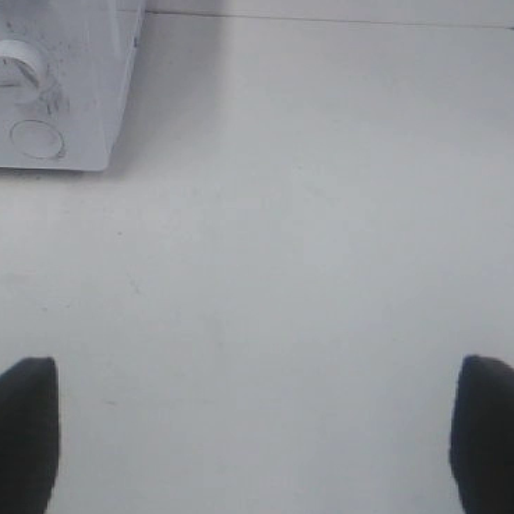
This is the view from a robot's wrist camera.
To be centred horizontally in the shot, must the round button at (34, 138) move to the right or to the left?
right
The round button narrower than 8cm? Reply YES or NO.
YES
